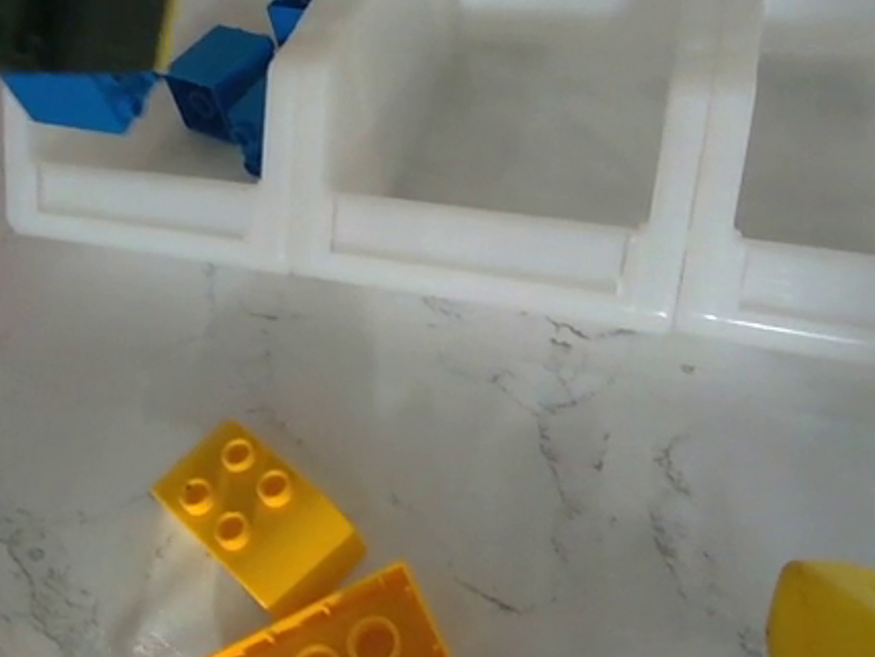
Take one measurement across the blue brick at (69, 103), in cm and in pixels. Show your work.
Physical span ≈ 4.1 cm
Edges: (21, 103), (144, 103)
Span in the image = 144 − 21 = 123 px
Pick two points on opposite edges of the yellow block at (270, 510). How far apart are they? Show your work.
Physical span ≈ 3.0 cm
Edges: (221, 560), (302, 479)
Span in the image = √((302 − 221)² + (560 − 479)²) = 115 px
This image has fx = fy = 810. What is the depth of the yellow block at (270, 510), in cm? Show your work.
Depth = focal length × physical span ÷ span in the image = 810 × 3.0 ÷ 115 = 21.1 cm
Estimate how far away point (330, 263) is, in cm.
26.0
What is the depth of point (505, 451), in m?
0.242
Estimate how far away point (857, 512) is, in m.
0.212
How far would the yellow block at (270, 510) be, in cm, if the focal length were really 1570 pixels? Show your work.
Depth = focal length × physical span ÷ span in the image = 1570 × 3.0 ÷ 115 = 41.0 cm
